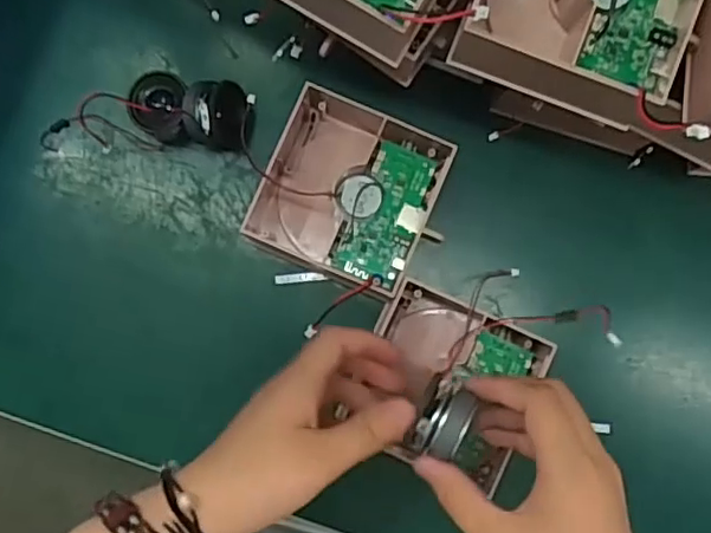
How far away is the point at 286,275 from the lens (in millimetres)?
459

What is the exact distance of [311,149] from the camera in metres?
0.46

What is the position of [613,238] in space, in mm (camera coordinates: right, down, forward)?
(184, -20, 501)

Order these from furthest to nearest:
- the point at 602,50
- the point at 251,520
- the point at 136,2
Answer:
the point at 136,2 > the point at 602,50 > the point at 251,520

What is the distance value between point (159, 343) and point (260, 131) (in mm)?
155

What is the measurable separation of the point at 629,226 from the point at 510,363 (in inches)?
5.76

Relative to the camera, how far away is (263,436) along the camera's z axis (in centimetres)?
31.4

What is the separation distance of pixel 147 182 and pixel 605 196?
12.27 inches

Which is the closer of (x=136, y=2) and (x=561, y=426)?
(x=561, y=426)

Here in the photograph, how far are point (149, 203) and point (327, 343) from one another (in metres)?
0.18

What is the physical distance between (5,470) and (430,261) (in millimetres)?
860

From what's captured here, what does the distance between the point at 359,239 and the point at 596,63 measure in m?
0.17

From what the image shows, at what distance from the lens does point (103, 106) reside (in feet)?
1.49

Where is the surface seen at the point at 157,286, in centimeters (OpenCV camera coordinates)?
(-13.0, 1.3, 46.4)

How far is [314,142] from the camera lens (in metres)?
0.46

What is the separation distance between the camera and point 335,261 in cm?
42.6

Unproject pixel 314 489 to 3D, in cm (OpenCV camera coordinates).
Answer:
(-1.8, 9.8, 31.0)

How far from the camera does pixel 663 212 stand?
0.48 meters

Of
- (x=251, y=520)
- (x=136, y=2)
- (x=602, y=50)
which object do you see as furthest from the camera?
(x=136, y=2)

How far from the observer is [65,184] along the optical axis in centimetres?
46.2

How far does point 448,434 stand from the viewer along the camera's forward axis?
1.064ft

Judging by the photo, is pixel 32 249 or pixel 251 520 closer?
pixel 251 520
